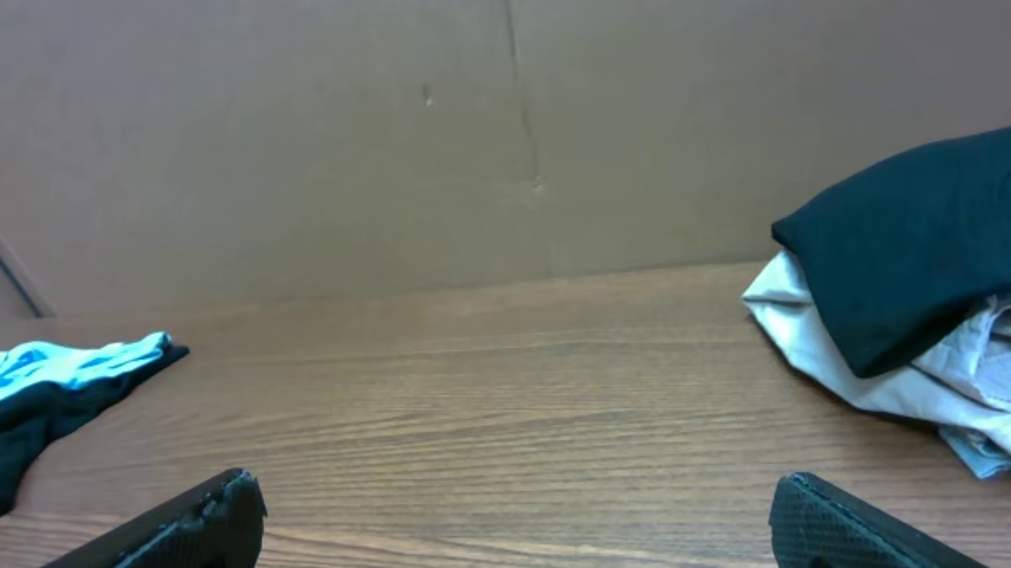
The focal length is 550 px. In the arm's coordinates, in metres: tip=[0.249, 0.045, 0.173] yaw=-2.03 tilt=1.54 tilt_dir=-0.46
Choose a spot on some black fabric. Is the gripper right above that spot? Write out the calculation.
Black fabric: pixel (926, 236)
Going straight down, the gripper lands: below the image
Error right in the image ≈ 0.217 m
Error up in the image ≈ 0.212 m
Image right, in the arm's axes = (cos(yaw), sin(yaw)) = (cos(-2.03), sin(-2.03)) = (-0.443, -0.896)
Image up, in the arm's axes = (-sin(yaw), cos(yaw)) = (0.896, -0.443)
Move = error right × image right + error up × image up = 0.217 × (-0.443, -0.896) + 0.212 × (0.896, -0.443) = (0.094, -0.288) m
Target = tip + move = (0.249, 0.045) + (0.094, -0.288) = (0.343, -0.243) m
Length of the move = √(0.094² + (-0.288)²) = 0.303 m
Lined up (within 0.02 m)? 0.303 ≥ 0.02, so no
